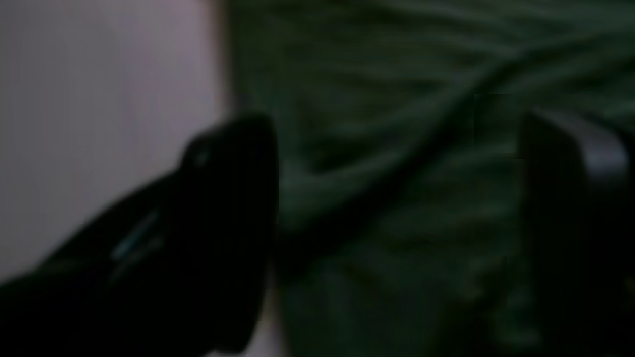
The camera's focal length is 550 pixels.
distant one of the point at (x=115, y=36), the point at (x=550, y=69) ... The point at (x=115, y=36).
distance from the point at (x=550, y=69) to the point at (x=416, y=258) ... 96 millimetres.
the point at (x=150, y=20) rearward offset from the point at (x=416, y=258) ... 120 millimetres.
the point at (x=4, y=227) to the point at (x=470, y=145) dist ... 206 millimetres.
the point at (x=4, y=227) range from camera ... 270 millimetres.
